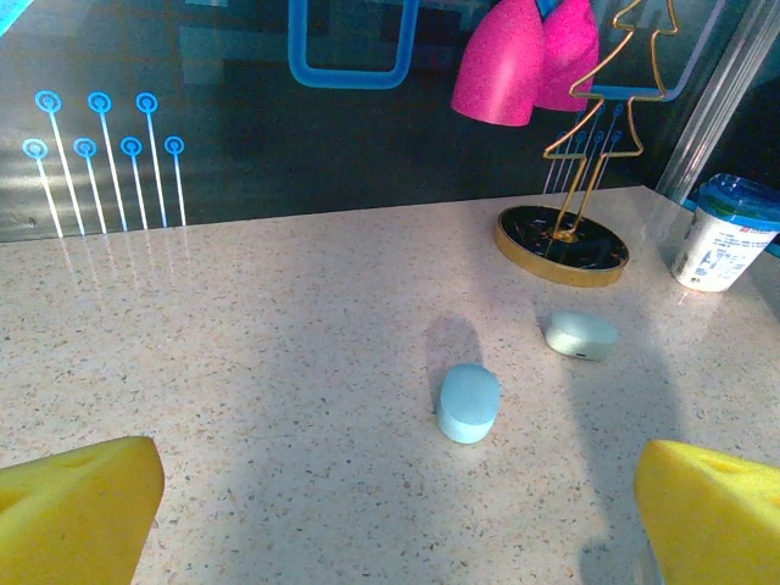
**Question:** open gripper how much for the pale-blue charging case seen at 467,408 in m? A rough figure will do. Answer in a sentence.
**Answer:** The width across the pale-blue charging case seen at 467,408 works out to 0.04 m.

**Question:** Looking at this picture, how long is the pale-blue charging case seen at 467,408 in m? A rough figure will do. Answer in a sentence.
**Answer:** The actual length of the pale-blue charging case seen at 467,408 is close to 0.06 m.

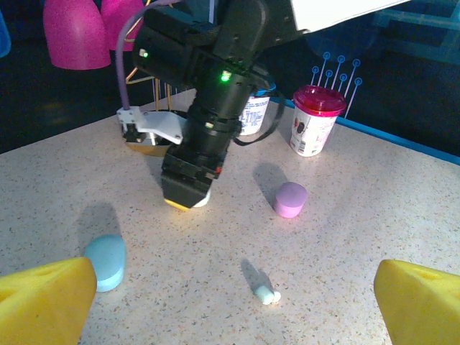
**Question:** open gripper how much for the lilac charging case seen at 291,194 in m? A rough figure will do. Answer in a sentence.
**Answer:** The width across the lilac charging case seen at 291,194 works out to 0.04 m.

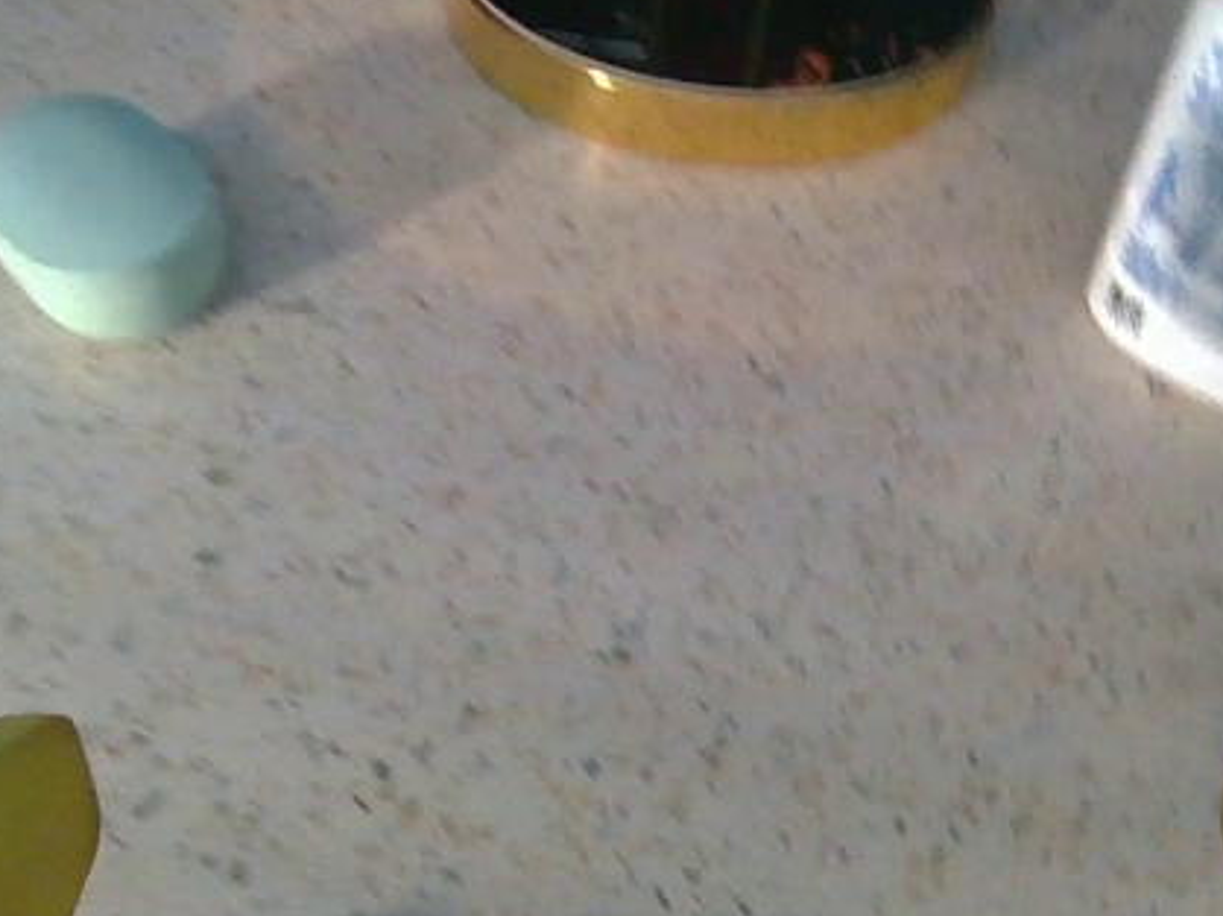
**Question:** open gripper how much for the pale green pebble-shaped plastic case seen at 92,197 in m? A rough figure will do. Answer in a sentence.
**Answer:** The width across the pale green pebble-shaped plastic case seen at 92,197 works out to 0.04 m.

